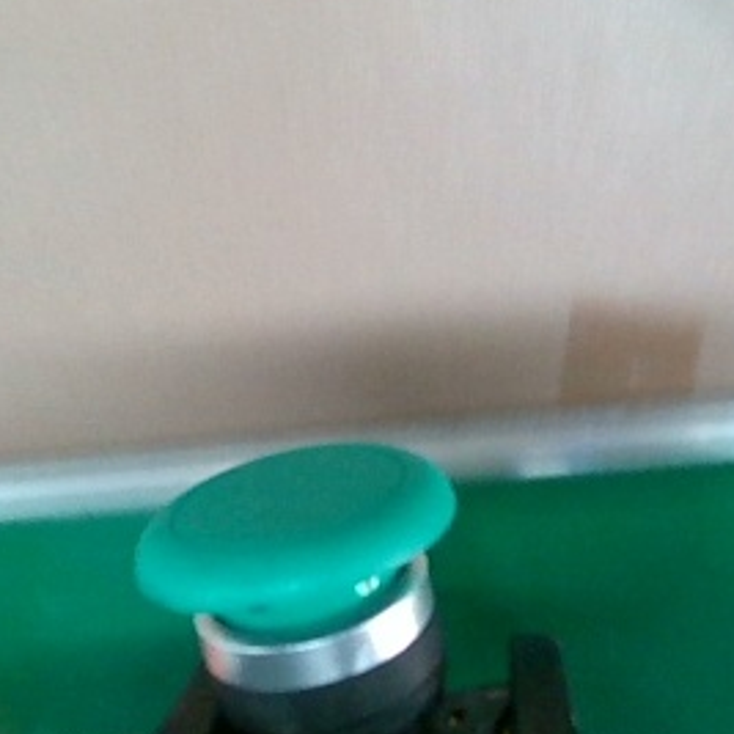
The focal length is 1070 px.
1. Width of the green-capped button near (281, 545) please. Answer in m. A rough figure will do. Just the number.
0.04
